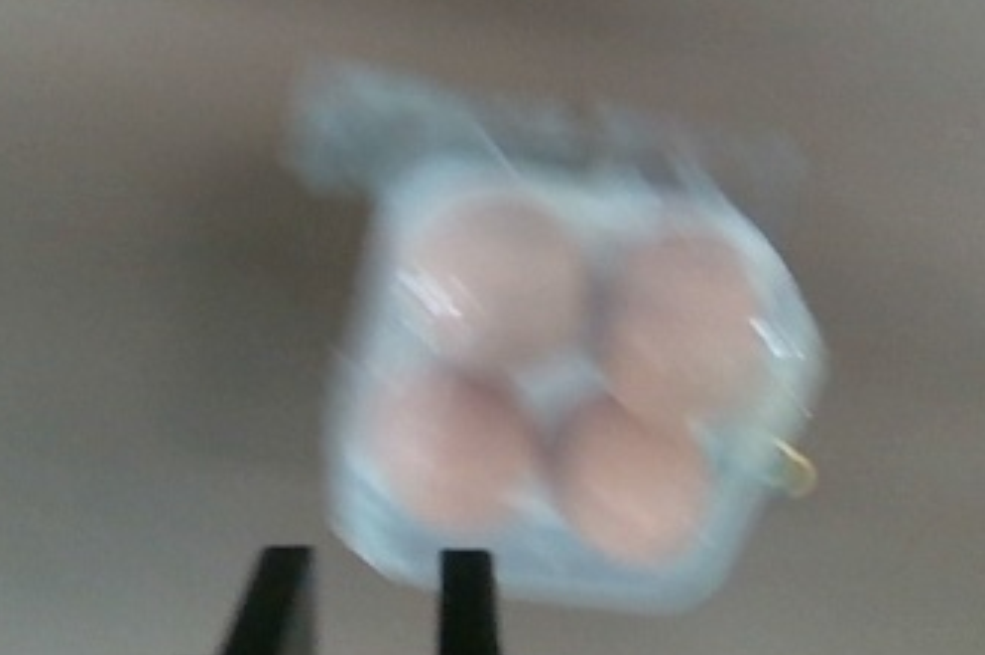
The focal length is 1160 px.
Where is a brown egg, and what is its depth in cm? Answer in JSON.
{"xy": [632, 480], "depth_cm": 29.0}
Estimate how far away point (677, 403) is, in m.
0.286
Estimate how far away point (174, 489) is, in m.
0.335
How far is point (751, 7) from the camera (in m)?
0.292
